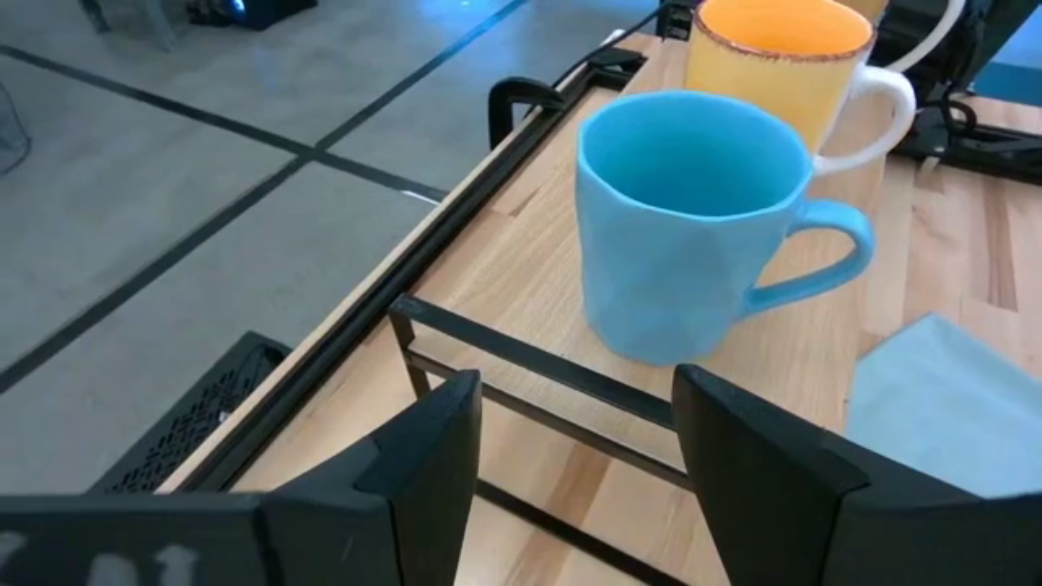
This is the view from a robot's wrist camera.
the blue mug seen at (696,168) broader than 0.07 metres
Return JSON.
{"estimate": true}
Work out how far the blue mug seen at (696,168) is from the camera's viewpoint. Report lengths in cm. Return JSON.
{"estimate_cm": 23.4}
